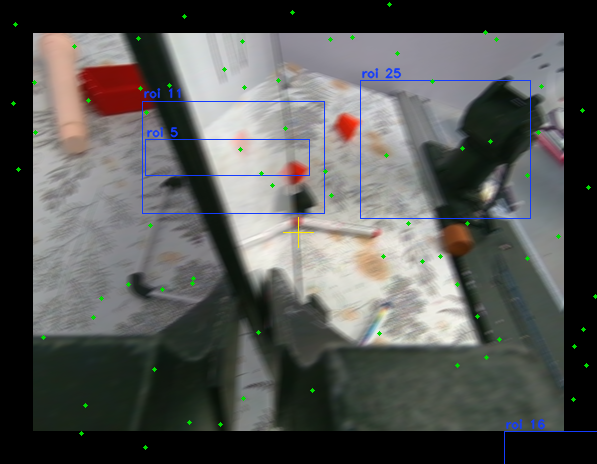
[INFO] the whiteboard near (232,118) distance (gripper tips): 7cm
